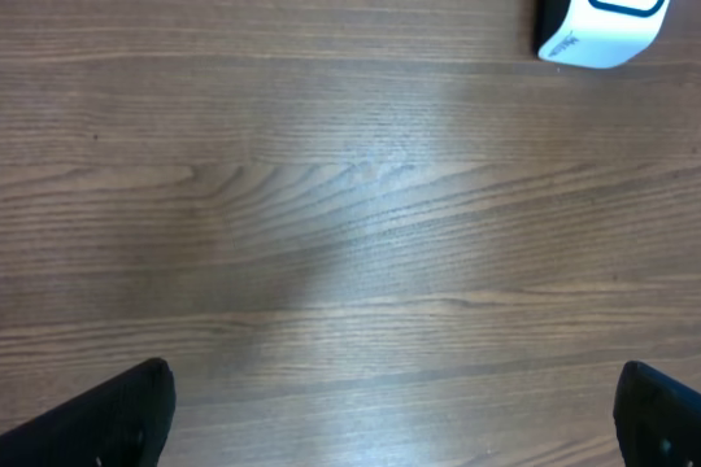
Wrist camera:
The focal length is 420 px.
Q1. Operator check: the white scanner left or right of TCP?
A1. Right.

Q2. From the tips of the fingers, how far forward along the approach axis is the white scanner?
A2. 31.4 centimetres.

Q3. Homework: in the wrist camera image, how far above or below the gripper axis is the white scanner?
A3. Up: 7.0 centimetres.

